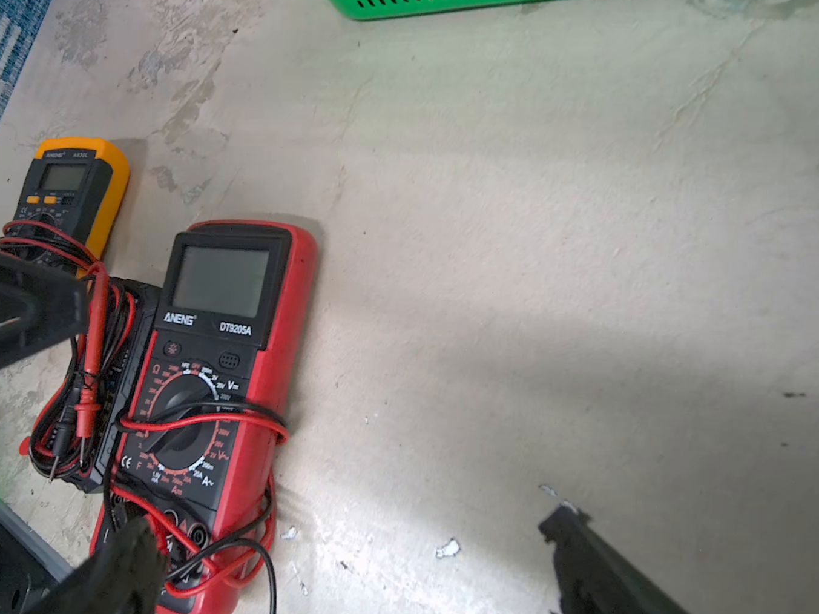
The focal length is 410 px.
- the orange multimeter at [75, 190] horizontal offset from tool tip (centimeters): left by 21
- the orange multimeter at [75, 190] distance to camera (centimeters): 31
- Image up/down needed from the gripper axis for the orange multimeter at [75, 190]: up
